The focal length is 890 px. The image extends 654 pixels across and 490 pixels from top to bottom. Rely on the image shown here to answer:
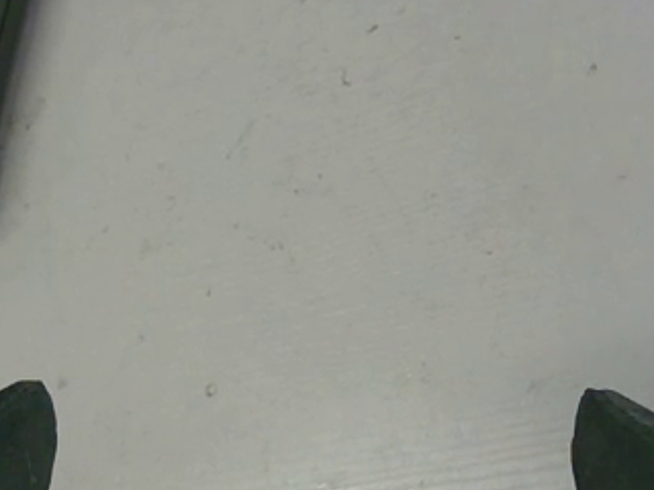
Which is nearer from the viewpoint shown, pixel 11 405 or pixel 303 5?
pixel 11 405

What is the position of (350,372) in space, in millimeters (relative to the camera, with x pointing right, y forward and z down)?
(10, 359, 52)

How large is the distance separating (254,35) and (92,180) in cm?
10.9

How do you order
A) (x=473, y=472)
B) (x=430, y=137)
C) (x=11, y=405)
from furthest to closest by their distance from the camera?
(x=430, y=137)
(x=473, y=472)
(x=11, y=405)

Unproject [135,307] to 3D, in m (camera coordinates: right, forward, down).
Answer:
(-0.088, 0.410, 0.029)

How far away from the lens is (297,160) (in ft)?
1.346

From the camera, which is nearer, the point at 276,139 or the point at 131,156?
the point at 276,139

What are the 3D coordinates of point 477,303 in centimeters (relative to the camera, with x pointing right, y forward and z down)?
(6.0, 35.1, 2.3)

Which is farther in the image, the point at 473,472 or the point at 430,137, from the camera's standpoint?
the point at 430,137

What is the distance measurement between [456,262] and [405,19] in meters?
0.128

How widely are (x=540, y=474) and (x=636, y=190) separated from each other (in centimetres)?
11.7

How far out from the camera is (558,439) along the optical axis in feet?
1.042

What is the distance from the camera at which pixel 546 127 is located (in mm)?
371

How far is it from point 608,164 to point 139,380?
0.719 feet

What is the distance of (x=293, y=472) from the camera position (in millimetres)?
350

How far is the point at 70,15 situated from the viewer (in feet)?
1.667

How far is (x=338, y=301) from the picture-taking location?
1.224ft

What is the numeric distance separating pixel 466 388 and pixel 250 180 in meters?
0.145

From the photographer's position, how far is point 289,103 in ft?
1.396

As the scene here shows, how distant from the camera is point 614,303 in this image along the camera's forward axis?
1.087 feet

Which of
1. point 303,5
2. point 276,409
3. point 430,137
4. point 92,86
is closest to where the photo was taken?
point 276,409

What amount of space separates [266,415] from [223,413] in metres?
0.020

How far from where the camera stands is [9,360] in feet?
1.394
